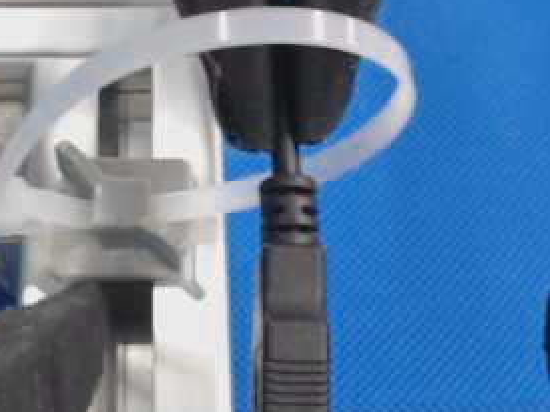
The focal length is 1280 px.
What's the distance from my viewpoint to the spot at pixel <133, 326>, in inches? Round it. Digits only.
7

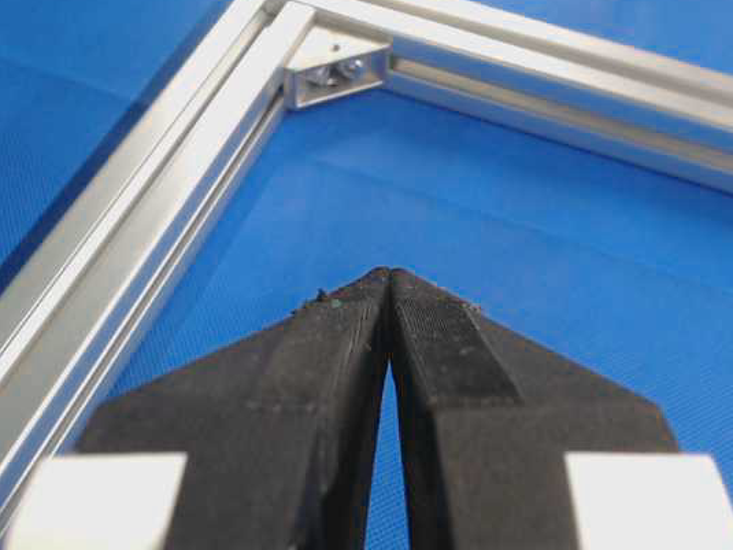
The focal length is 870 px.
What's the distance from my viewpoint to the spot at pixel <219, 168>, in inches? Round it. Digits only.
10

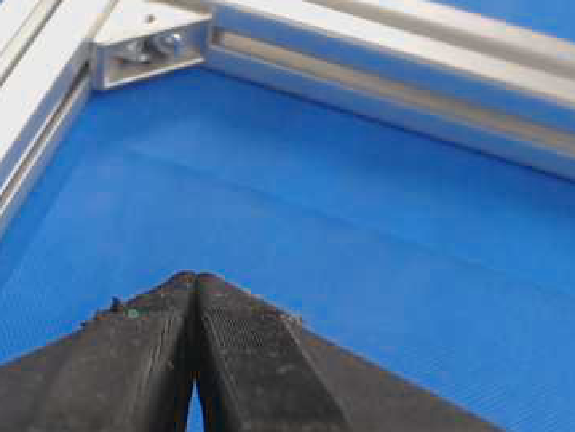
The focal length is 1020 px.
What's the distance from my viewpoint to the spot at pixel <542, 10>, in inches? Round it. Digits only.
15

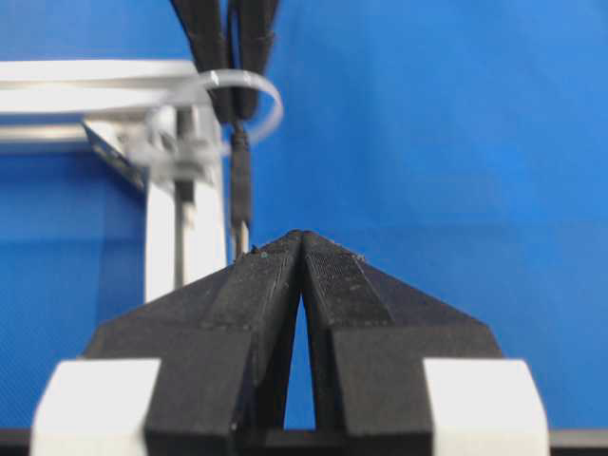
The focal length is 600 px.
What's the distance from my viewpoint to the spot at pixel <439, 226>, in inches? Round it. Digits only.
11

